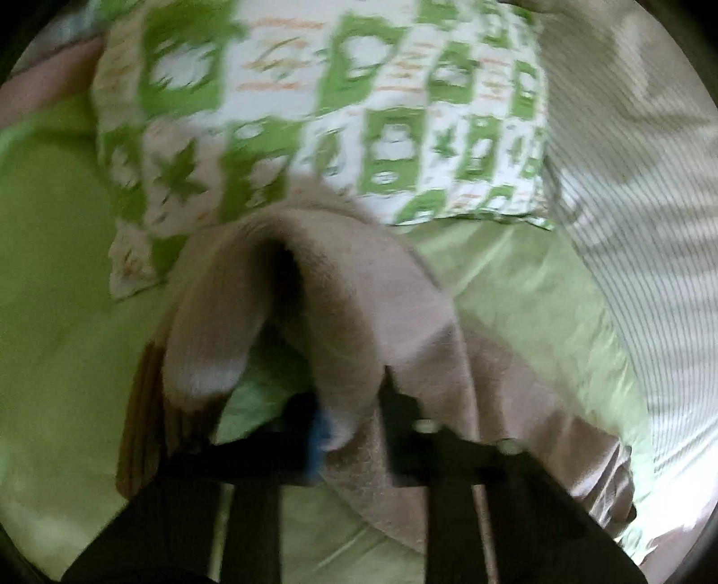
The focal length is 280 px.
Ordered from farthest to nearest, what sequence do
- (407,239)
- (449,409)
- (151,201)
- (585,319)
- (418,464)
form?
(585,319) → (407,239) → (449,409) → (151,201) → (418,464)

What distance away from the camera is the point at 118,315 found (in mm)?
96

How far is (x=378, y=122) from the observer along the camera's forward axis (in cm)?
10.3

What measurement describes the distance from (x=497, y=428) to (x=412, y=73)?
189 mm

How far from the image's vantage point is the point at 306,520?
92 millimetres

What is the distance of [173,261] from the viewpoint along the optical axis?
4.22 inches

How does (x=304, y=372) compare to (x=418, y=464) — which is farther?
(x=304, y=372)

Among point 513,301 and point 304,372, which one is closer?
point 304,372

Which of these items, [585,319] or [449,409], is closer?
[449,409]

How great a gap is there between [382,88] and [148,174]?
104mm

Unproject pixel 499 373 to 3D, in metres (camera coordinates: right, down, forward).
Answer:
(0.086, 0.042, 0.146)

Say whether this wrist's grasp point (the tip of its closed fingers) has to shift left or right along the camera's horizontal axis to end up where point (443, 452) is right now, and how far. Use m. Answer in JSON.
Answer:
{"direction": "right", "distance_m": 0.024}

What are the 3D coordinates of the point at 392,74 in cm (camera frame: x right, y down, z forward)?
(1.6, -9.9, 8.9)

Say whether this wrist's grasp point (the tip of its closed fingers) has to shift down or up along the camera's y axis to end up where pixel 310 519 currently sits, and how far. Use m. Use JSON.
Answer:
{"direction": "down", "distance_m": 0.059}

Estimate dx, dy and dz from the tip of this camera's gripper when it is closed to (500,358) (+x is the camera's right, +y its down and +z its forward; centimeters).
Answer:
(8.6, -0.2, 1.6)

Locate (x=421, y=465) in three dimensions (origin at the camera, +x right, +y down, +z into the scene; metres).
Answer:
(0.017, 0.042, 0.062)

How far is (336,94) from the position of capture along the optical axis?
0.282ft

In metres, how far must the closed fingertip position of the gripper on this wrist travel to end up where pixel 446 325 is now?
0.052

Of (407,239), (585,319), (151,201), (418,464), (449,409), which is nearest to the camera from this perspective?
(418,464)

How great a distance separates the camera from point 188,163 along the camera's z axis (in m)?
0.084

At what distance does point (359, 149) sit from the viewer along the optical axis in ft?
0.353

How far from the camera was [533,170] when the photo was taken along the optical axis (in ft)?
0.530

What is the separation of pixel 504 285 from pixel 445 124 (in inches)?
4.27

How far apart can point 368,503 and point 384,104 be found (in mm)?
177

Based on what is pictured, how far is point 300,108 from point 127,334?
0.402 feet

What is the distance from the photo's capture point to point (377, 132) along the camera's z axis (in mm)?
106

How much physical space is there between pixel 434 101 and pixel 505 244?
11.5cm
